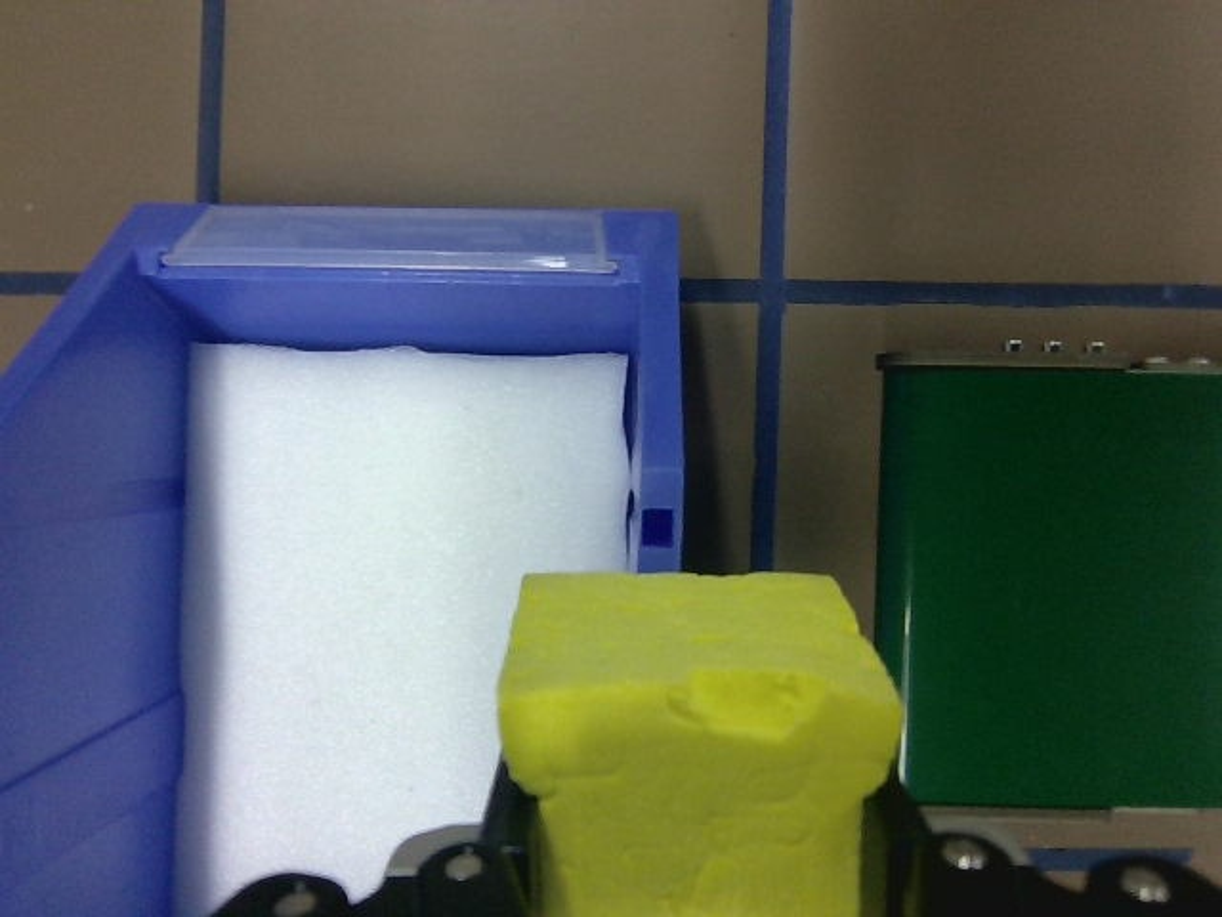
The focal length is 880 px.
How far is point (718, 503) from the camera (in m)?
0.37
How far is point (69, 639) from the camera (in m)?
0.28
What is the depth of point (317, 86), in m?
0.37
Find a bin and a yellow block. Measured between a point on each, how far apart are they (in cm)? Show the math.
Bin: pixel (98, 574), depth ~ 29.2 cm
Yellow block: pixel (699, 734), depth ~ 12.9 cm
Difference across the image ~ 18.4 cm
Depth difference = 29.2 - 12.9 = 16.3 cm
Distance = sqrt(difference across the image**2 + depth difference**2) = sqrt(18.4**2 + 16.3**2) = 24.6 cm
